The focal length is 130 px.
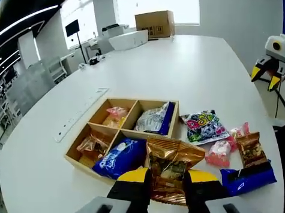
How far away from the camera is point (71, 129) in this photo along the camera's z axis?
1.137ft

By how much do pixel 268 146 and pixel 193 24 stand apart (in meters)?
2.29

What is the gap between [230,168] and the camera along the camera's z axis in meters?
0.16

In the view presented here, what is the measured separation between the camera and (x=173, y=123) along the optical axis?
227 millimetres

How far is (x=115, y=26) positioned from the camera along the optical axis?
1.91 meters

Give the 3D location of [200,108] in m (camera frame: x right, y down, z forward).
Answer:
(0.150, 0.005, 0.305)

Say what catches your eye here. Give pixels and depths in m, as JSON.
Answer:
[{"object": "white table", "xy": [194, 67], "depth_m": 0.515}, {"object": "wooden tray", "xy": [85, 162], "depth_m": 0.237}, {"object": "brown nut bag", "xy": [169, 168], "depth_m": 0.104}]

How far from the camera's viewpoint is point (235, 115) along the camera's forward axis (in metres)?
0.26

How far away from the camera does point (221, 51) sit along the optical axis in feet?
2.38

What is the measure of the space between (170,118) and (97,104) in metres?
0.28

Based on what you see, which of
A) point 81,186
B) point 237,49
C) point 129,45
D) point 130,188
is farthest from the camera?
point 237,49

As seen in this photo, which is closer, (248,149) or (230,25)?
(248,149)

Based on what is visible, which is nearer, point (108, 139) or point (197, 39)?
point (108, 139)

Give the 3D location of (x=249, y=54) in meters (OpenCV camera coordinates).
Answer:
(1.826, -0.973, 1.485)

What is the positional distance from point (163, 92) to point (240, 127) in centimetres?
25.4

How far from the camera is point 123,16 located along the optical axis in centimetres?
219.8

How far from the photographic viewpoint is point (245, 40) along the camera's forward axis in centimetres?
138.2

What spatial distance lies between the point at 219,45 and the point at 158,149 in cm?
118.4
